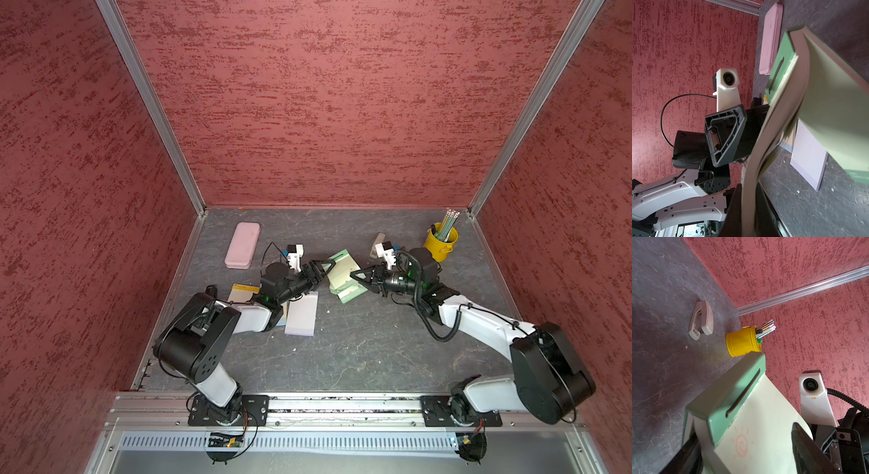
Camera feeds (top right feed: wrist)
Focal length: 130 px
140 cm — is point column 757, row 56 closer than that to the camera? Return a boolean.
true
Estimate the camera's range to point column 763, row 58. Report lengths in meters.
0.489 m
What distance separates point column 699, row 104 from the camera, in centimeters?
66.4 cm
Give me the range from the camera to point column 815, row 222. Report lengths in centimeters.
28.4 cm
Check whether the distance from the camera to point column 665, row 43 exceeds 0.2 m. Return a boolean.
true
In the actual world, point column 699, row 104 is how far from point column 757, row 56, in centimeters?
36.6 cm
